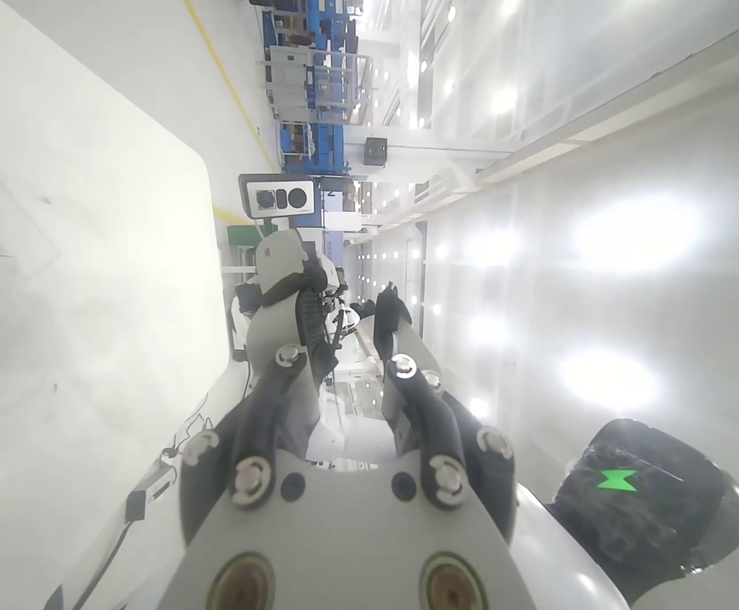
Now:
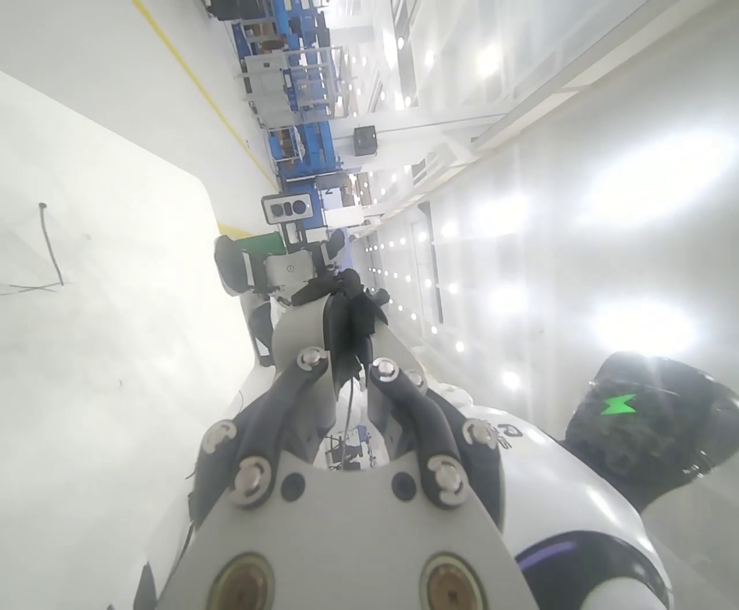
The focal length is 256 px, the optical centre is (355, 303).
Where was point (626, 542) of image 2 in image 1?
out of view
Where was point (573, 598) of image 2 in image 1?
out of view
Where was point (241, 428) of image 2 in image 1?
on the gripper
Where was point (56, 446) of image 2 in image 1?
out of view
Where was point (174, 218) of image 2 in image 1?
[163, 195]
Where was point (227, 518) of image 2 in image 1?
on the gripper
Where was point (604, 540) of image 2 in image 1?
out of view
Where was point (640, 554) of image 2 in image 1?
out of view
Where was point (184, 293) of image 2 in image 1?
[160, 282]
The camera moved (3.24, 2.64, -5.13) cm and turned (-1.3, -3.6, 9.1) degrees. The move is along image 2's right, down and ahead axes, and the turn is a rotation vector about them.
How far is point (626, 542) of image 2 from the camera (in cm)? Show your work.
Same point in image 1: out of view, so can't triangulate
Depth ≈ 29.7 cm
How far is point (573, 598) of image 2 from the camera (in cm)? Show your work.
Same point in image 1: out of view, so can't triangulate
Depth ≈ 26.8 cm
